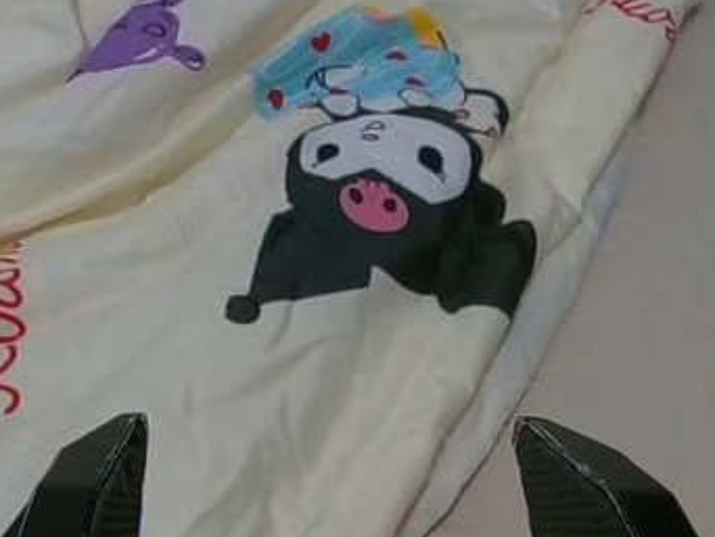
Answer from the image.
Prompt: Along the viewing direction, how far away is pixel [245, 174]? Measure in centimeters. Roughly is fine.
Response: 49 cm.

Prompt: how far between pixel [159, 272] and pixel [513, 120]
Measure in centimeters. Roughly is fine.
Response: 25 cm.

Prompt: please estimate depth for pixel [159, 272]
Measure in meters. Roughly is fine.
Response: 0.43 m.

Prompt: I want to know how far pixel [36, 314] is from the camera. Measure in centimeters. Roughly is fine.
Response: 41 cm.

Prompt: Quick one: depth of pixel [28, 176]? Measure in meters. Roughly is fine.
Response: 0.47 m.

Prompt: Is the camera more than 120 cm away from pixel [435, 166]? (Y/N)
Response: N.

